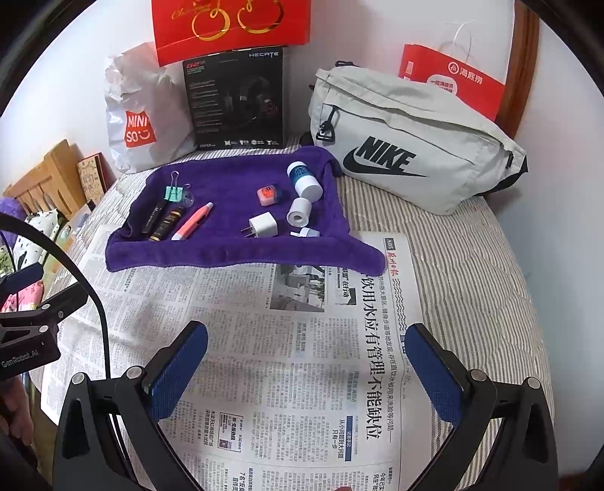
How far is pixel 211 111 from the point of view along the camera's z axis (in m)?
0.40

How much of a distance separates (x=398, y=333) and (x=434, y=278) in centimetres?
10.1

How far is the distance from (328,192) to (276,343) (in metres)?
0.22

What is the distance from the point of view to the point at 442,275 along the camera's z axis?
0.926 ft

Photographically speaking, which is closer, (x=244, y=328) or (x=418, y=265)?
(x=244, y=328)

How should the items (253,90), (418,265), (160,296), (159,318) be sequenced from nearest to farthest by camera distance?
(159,318) → (160,296) → (418,265) → (253,90)

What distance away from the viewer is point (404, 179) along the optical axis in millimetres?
341

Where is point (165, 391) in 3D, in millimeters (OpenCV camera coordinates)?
(-51, 49, 62)

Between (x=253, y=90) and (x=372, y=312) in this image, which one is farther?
(x=253, y=90)

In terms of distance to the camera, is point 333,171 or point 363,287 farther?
point 333,171

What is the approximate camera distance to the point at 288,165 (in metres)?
0.39

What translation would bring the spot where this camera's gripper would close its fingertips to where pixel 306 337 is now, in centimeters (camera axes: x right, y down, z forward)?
(-0.1, 4.6, 10.1)

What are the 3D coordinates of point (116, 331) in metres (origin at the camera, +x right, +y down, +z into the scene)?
(-0.241, 0.094, 0.210)

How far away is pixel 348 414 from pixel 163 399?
18.0 cm

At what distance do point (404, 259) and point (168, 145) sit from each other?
0.52 m

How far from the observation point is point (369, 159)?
35.1 cm

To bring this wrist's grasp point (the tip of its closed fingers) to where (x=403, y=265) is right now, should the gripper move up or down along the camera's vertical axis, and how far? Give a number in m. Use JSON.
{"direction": "up", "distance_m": 0.026}

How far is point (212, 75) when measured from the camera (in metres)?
0.33

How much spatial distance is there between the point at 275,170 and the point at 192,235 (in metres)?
0.19

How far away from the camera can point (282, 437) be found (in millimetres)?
165

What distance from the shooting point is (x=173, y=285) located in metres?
0.26

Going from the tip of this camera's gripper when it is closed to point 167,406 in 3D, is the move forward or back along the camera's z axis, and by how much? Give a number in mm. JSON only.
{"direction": "back", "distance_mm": 69}

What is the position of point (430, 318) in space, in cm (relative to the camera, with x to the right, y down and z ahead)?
(14.9, 7.4, 24.4)

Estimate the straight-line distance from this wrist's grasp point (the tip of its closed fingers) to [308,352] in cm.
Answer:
10.7

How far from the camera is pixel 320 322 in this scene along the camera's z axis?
24.2cm

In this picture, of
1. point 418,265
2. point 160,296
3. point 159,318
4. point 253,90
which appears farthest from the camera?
point 253,90

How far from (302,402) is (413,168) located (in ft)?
1.15
